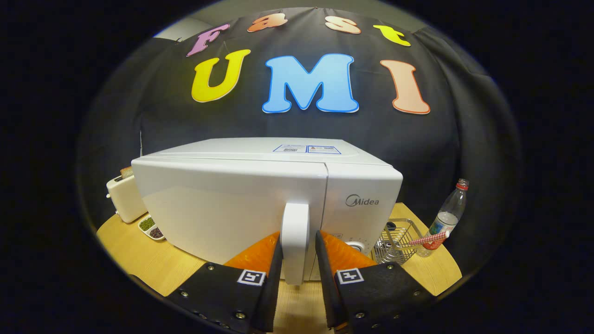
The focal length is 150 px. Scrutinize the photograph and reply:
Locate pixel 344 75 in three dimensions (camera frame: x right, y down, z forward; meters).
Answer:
(0.150, -0.395, 0.416)

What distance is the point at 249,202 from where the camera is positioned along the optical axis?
120mm

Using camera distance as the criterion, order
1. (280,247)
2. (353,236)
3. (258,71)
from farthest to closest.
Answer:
(258,71) → (353,236) → (280,247)

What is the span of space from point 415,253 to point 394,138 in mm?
406

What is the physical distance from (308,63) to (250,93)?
0.26m

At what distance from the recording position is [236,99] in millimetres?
493

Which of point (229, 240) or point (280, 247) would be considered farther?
point (229, 240)

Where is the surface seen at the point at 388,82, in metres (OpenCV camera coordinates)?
(0.311, -0.375, 0.383)

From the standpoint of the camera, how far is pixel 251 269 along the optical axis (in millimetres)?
73

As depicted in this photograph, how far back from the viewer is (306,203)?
0.384 ft

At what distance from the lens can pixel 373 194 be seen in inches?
4.30

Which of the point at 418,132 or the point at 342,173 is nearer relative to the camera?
the point at 342,173

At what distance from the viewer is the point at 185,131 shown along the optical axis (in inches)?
20.57

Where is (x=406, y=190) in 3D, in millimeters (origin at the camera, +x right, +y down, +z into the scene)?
(383, 74, 456)

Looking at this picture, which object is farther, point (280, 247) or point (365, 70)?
point (365, 70)

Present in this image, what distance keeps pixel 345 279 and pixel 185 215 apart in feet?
0.59

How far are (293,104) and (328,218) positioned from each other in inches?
19.04

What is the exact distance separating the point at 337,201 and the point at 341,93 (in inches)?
18.88

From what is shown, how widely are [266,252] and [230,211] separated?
0.06m

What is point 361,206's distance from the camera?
0.373ft

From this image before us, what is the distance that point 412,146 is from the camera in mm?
412

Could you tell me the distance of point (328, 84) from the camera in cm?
43.7

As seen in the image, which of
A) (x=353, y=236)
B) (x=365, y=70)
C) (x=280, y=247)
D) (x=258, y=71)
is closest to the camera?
(x=280, y=247)
